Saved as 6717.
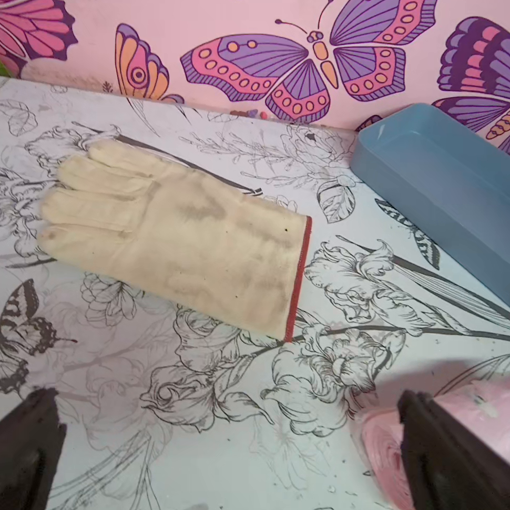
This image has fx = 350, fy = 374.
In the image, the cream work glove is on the left.
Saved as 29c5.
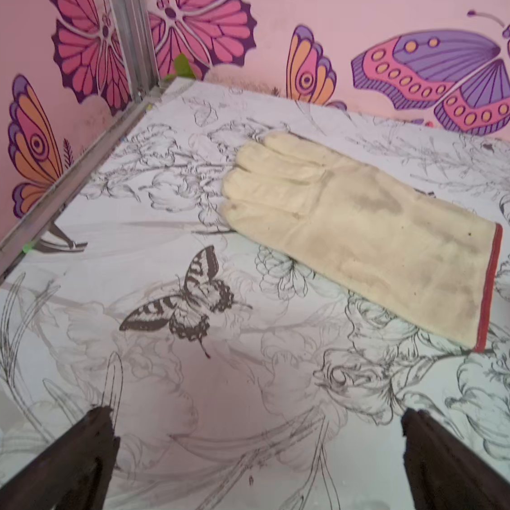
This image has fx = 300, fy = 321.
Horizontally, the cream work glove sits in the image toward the right.
